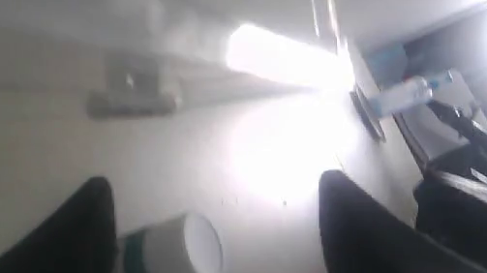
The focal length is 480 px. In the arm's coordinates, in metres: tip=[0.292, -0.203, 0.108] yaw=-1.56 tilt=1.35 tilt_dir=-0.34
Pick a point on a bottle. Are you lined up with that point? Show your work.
Bottle: at (167, 258)
Where the gripper would land if it went straight down: below the image
Offset right in the image ≈ 0.064 m
Offset up in the image ≈ 0.031 m
Image right, in the arm's axes = (cos(yaw), sin(yaw)) = (cos(-1.56), sin(-1.56)) = (0.011, -1.000)
Image up, in the arm's axes = (-sin(yaw), cos(yaw)) = (1.000, 0.011)
Move = offset right × image right + offset up × image up = 0.064 × (0.011, -1.000) + 0.031 × (1.000, 0.011) = (0.032, -0.064) m
Goal = tip + move = (0.292, -0.203) + (0.032, -0.064) = (0.324, -0.267) m
Distance to move = √(0.032² + (-0.064)²) = 0.072 m
Lined up (within 0.02 m)? 0.072 ≥ 0.02, so no
